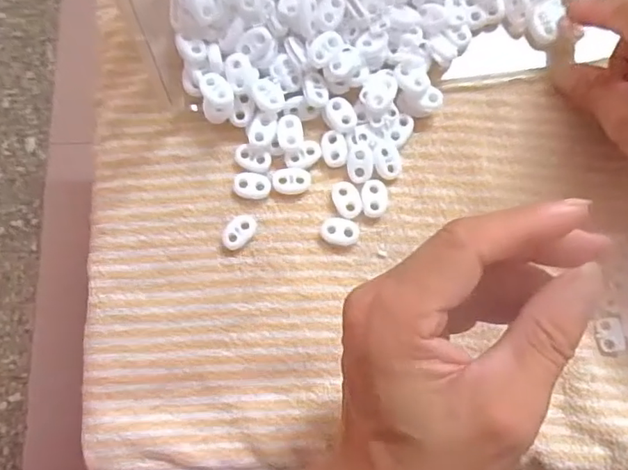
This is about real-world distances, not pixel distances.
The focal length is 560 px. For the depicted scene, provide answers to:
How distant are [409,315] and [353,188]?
0.16m

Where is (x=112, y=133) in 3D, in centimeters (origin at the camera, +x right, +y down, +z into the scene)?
(-12.6, -6.3, 34.1)

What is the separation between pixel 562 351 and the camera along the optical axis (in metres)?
0.19

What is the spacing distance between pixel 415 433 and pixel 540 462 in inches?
6.27

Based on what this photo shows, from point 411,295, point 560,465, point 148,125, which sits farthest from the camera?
point 148,125

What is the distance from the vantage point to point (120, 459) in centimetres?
30.0

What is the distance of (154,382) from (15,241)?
2.133 ft

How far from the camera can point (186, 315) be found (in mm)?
322

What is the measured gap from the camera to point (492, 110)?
350mm

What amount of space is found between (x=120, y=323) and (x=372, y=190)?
0.17 metres

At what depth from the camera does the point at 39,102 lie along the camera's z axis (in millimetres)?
911

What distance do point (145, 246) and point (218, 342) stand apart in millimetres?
73

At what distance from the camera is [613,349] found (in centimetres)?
31.9

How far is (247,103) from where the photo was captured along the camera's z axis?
333 millimetres

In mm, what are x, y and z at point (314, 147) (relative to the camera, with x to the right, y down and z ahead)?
(-1, -52, 337)

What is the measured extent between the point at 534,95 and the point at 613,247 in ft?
0.33

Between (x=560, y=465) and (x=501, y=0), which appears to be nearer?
(x=560, y=465)

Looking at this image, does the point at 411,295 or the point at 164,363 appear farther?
the point at 164,363

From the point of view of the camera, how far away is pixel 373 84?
327 mm

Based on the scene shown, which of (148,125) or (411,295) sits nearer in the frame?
(411,295)

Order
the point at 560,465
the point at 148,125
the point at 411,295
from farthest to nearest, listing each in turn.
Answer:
the point at 148,125 > the point at 560,465 > the point at 411,295

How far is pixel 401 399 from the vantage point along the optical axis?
0.19 meters

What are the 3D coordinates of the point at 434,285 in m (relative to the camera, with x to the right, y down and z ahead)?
(0.039, 0.017, 0.186)
